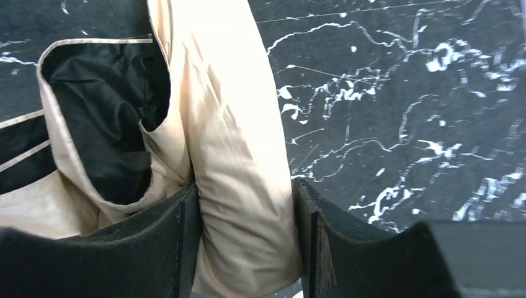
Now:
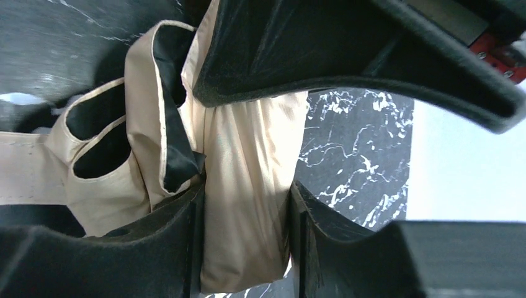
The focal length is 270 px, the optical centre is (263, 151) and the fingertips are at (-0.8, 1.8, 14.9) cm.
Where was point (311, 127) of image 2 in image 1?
[308, 133]
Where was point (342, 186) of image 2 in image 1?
[389, 189]
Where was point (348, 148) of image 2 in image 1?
[389, 139]
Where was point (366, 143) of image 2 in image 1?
[425, 122]
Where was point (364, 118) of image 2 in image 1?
[412, 90]
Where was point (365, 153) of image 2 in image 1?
[427, 135]
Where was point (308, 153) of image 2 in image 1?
[312, 166]
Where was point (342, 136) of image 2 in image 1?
[372, 127]
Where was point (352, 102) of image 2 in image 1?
[380, 77]
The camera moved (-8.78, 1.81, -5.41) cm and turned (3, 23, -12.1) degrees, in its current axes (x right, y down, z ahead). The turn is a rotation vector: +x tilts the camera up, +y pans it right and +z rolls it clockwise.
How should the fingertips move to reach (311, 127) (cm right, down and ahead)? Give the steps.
In image 1: (308, 133)
Lens distortion: small
With the camera's turn undone = (308, 133) rotated by (-3, -23, 12.1) degrees = (200, 145)
Parallax in x = 200 − 311 = -111 px
Pixels from centre = 200 − 263 = -63 px
Depth = (focal length × move right − pixels from centre × move ahead) / parallax = (270 × (-8.78) − (-63) × (-5.41)) / (-111) = (-2370.6 − 340.83) / (-111) = -2711.43 / (-111) = 24.4 cm
Right of the camera = (x − centre x) × depth / focal length = (311 − 263) × 24.4 / 270 = 4.3 cm
Down from the camera = (y − centre y) × depth / focal length = (127 − 151) × 24.4 / 270 = -2.2 cm
Offset = (right, down, depth) − fingertips = (4.3, -2.2, 24.4) − (-0.8, 1.8, 14.9) = (5.1, -4.0, 9.5) cm
Is that point where the fingertips would close? no
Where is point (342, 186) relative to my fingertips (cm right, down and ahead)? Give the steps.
In image 1: (389, 189)
Lens distortion: small
With the camera's turn undone = (389, 189) rotated by (-3, -23, 12.1) degrees = (263, 212)
Parallax in x = 263 − 342 = -79 px
Pixels from centre = 263 − 263 = 0 px
Depth = (focal length × move right − pixels from centre × move ahead) / parallax = (270 × (-8.78) − 0 × (-5.41)) / (-79) = (-2370.6 − 0) / (-79) = -2370.6 / (-79) = 30.0 cm
Right of the camera = (x − centre x) × depth / focal length = (342 − 263) × 30.0 / 270 = 8.8 cm
Down from the camera = (y − centre y) × depth / focal length = (186 − 151) × 30.0 / 270 = 3.9 cm
Offset = (right, down, depth) − fingertips = (8.8, 3.9, 30.0) − (-0.8, 1.8, 14.9) = (9.6, 2.1, 15.1) cm
Is that point where the fingertips would close? no
